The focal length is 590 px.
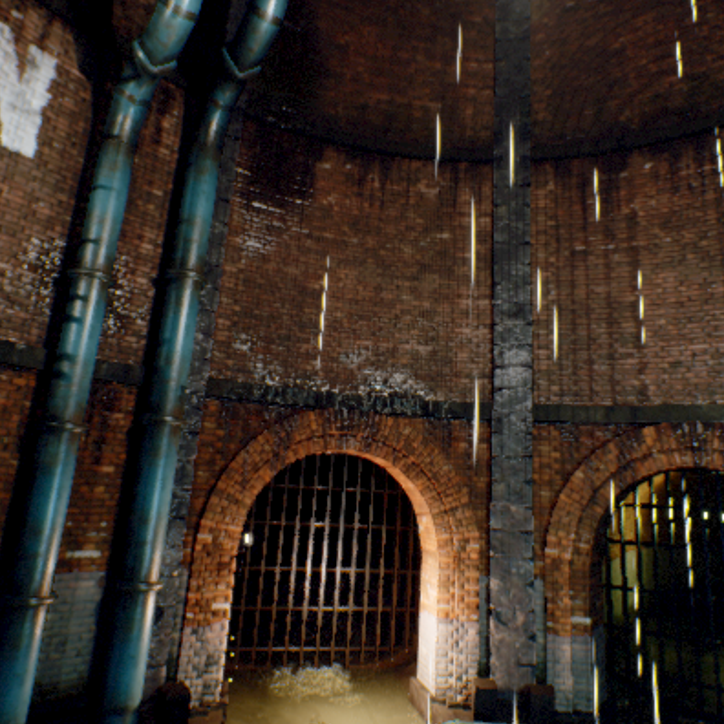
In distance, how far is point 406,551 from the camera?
41.6ft

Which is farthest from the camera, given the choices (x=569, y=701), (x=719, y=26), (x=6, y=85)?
(x=719, y=26)

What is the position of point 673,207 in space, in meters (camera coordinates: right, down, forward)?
(5.41, -2.69, 9.71)

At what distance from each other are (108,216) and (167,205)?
138cm

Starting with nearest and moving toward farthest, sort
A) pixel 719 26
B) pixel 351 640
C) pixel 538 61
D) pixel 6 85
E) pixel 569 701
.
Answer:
1. pixel 6 85
2. pixel 569 701
3. pixel 719 26
4. pixel 538 61
5. pixel 351 640

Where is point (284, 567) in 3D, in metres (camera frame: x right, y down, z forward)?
(-1.51, 4.06, 12.04)

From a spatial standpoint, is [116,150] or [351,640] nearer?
[116,150]

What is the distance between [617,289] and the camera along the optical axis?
9.91 m

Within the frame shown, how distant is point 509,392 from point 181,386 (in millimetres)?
5287

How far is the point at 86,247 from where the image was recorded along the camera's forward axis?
7942mm

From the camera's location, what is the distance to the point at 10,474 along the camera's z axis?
7.56 m

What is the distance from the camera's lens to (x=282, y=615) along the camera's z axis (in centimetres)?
1717

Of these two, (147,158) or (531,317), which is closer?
(147,158)

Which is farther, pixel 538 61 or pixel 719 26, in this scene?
pixel 538 61

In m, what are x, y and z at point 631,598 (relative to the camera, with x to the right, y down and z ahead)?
(7.08, 6.14, 15.36)

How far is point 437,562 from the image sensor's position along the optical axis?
9796 mm

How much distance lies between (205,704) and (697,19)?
13.6m

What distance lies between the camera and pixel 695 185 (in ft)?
31.3

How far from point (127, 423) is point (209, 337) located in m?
1.71

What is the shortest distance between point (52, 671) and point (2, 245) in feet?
17.6

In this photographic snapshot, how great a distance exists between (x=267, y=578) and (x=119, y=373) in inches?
611

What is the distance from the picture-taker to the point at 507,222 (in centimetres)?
1060

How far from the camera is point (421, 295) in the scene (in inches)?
419
